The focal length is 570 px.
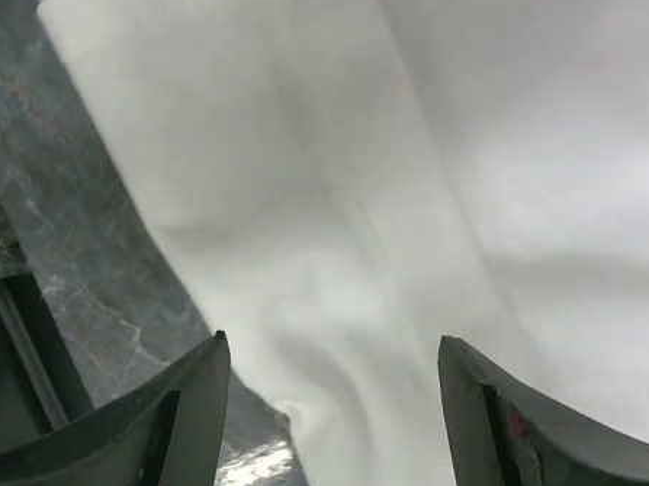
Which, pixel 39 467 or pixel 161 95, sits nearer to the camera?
pixel 39 467

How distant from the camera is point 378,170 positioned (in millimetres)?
215

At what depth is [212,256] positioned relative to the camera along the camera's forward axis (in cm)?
21.6

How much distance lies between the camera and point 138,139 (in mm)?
214

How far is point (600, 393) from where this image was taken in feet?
0.692

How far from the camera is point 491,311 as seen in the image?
0.698 ft

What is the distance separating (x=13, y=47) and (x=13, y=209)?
0.200 ft

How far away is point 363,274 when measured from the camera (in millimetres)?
214

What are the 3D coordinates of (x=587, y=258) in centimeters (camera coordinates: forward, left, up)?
(21.2, -10.0, -0.6)

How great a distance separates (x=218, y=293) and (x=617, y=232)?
15.3 cm

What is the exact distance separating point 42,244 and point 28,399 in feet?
0.199

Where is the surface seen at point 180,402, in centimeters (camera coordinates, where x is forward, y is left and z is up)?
(10.2, 2.6, -2.9)

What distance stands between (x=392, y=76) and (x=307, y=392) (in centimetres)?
12.4

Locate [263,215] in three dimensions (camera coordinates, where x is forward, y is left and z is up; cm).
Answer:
(21.5, 2.3, 1.0)

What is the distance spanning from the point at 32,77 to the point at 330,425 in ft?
0.569

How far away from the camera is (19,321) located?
0.743ft

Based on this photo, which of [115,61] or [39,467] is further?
[115,61]

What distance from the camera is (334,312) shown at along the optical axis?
0.703 ft

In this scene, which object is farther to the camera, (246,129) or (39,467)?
(246,129)

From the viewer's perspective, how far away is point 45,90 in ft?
0.718

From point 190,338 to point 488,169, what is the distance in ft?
0.426
